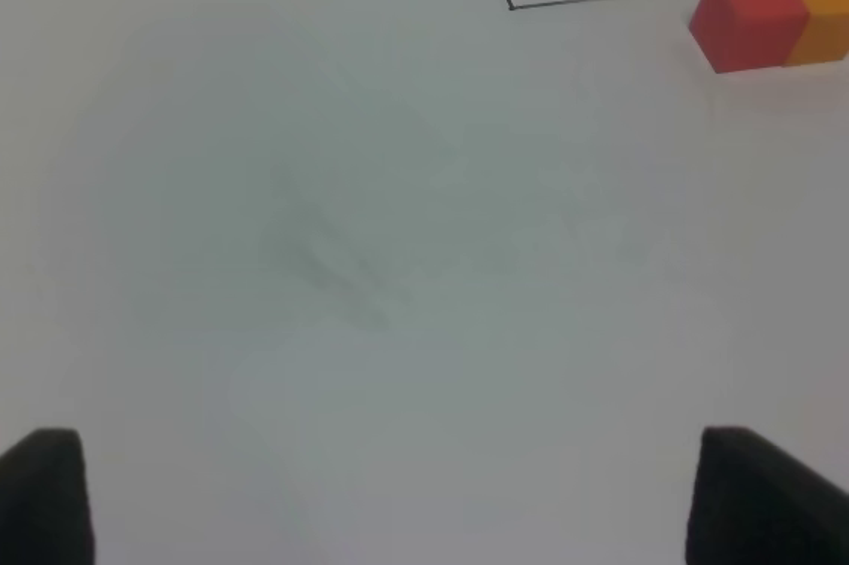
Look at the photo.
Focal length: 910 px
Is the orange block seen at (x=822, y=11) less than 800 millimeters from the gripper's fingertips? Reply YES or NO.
YES

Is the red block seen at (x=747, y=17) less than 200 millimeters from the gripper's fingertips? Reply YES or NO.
NO

